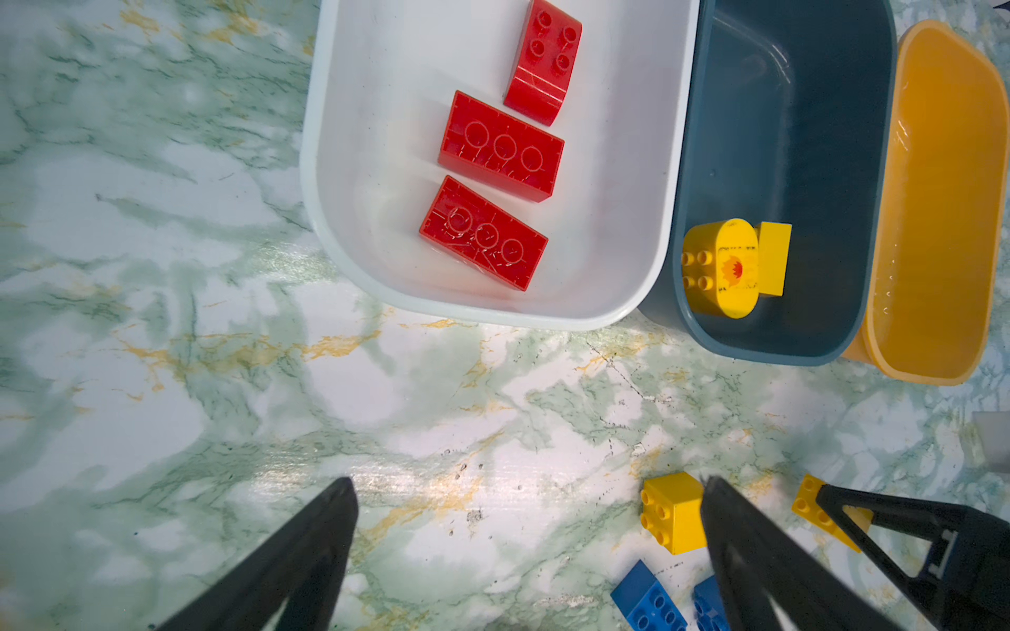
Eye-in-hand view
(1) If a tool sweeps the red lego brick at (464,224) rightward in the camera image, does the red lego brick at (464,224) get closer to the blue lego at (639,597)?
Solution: yes
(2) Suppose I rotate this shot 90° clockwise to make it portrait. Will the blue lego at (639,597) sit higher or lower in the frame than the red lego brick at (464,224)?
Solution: lower
